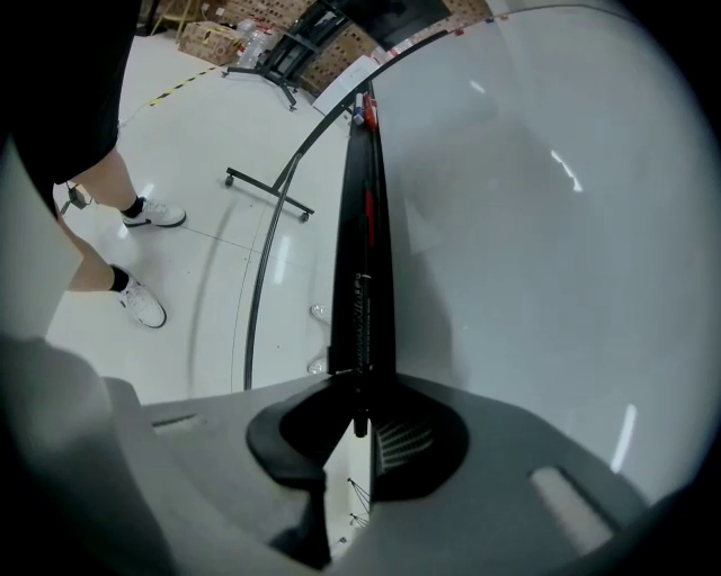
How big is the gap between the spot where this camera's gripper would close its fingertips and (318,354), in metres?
1.01

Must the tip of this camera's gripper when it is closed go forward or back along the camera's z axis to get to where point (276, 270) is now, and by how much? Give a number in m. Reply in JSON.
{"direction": "forward", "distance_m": 0.833}

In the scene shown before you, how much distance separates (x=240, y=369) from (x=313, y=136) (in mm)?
1106

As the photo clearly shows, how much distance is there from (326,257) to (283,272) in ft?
1.17

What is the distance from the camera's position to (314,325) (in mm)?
1037

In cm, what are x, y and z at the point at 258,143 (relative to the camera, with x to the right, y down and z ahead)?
(-76.1, -106.3, 92.2)

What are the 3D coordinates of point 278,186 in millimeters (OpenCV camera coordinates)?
(-477, -582, 846)

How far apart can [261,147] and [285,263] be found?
92.6cm

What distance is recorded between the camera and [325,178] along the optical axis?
4.556 ft

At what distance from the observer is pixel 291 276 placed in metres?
1.00

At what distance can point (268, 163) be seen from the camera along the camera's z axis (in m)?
0.97

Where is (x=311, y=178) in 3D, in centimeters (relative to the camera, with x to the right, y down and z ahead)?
(-42.5, -92.6, 128.1)

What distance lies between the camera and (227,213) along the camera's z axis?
2.428 ft

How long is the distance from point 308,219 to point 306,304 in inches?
24.39

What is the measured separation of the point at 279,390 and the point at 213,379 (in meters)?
0.85

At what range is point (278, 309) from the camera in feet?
2.95

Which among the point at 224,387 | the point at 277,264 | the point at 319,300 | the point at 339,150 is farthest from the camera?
the point at 339,150

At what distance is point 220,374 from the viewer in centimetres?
57.7

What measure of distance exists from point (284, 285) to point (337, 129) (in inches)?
86.67

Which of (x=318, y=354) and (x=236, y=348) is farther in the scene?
(x=318, y=354)

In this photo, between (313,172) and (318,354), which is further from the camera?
(313,172)

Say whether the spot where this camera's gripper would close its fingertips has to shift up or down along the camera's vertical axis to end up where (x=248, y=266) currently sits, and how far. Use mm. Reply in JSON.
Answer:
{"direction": "up", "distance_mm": 159}

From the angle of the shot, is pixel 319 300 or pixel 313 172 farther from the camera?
pixel 313 172

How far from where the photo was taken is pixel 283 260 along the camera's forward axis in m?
0.98

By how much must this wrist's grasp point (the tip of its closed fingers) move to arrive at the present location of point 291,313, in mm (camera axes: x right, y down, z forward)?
(-403, 106, 842)

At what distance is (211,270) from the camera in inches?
25.69

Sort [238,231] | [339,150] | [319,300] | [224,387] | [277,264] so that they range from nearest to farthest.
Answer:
[224,387]
[238,231]
[277,264]
[319,300]
[339,150]
